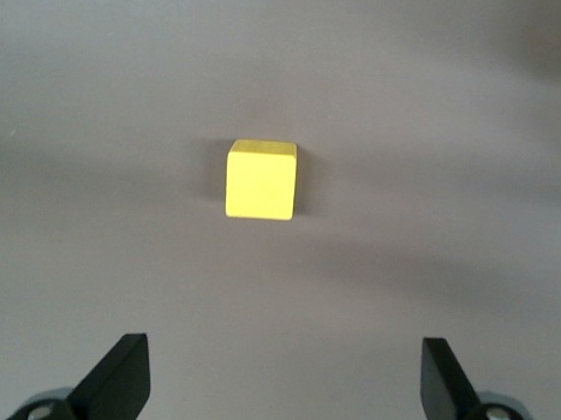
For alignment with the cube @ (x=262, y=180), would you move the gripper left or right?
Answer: Left, that's it.
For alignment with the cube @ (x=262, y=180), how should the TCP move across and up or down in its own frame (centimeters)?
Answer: Go 3.0 centimeters left and 3.8 centimeters up.
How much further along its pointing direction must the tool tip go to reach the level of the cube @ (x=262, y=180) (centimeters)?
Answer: 18.5 centimeters or so.
